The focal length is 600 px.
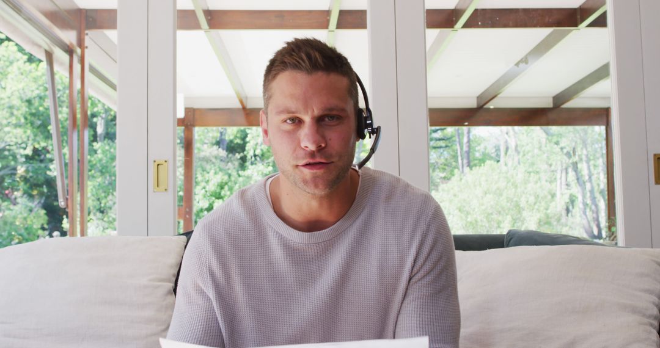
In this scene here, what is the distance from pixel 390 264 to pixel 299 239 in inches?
8.6

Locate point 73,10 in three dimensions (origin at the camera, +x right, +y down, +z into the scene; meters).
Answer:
(-1.14, -0.72, 2.64)

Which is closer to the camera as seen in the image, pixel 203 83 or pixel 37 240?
pixel 37 240

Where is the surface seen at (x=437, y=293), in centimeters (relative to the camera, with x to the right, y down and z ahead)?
(24, 27, 135)

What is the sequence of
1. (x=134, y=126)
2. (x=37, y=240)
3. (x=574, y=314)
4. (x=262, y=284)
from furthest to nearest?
(x=134, y=126) > (x=37, y=240) > (x=574, y=314) > (x=262, y=284)

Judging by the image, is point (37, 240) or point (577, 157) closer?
point (37, 240)

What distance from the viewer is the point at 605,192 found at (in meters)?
2.65

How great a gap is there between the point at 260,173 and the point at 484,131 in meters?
1.02

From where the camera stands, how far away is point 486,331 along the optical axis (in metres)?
1.68

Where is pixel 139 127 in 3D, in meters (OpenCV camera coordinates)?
(-0.82, -0.20, 2.55)

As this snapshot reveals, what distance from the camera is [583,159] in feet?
8.73

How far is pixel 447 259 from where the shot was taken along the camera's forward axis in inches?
55.1

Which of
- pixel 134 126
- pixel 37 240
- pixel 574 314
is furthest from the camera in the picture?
pixel 134 126

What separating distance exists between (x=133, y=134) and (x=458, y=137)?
141cm

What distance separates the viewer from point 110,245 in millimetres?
2021

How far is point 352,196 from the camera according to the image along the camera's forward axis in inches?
57.8

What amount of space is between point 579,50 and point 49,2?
237 cm

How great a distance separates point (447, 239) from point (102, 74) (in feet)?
6.12

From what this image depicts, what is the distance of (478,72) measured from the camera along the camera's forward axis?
266 centimetres

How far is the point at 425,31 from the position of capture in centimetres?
262

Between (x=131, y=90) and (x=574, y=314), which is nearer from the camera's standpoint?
(x=574, y=314)

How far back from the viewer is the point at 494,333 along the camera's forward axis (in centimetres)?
167

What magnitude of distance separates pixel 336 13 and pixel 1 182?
163cm
